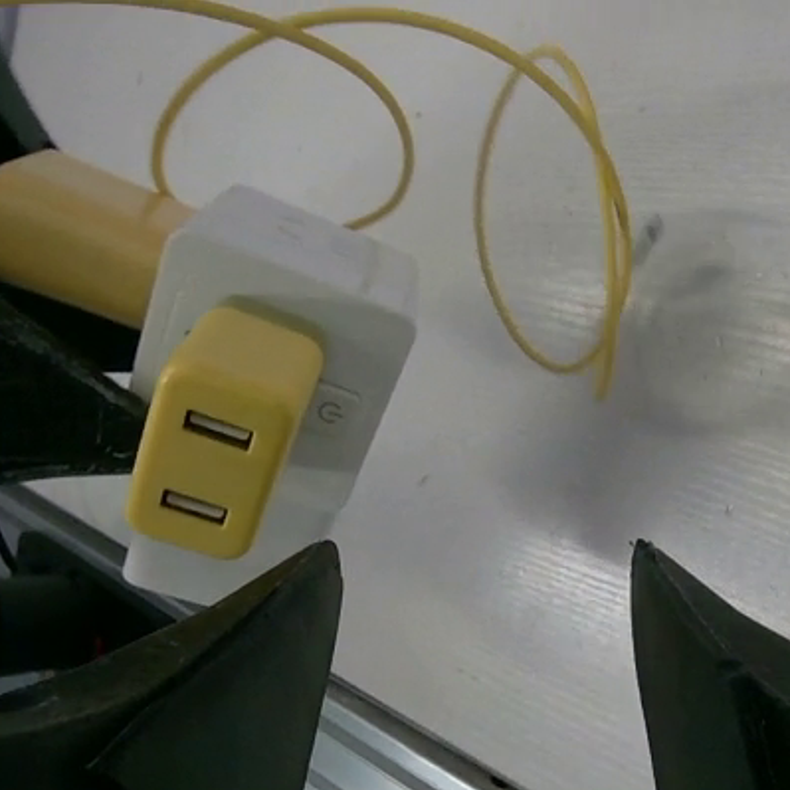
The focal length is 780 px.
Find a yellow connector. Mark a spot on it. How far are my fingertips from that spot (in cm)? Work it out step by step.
Where the fingertips would meet: at (480, 563), depth ≈ 14.9 cm
Yellow connector: at (236, 387), depth ≈ 14.9 cm
Ahead = object depth − fingertip depth = 14.9 − 14.9 = 0.0 cm
Right of the fingertips ≈ -4.7 cm
Down from the fingertips ≈ -3.4 cm
Straight-line distance = √(ahead² + right² + down²) = √(0.0² + (-4.7)² + (-3.4)²) = 5.8 cm
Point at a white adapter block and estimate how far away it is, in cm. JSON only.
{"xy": [258, 252], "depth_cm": 17.1}
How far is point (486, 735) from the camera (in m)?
0.34
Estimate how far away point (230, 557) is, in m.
0.16
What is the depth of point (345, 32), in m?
0.42
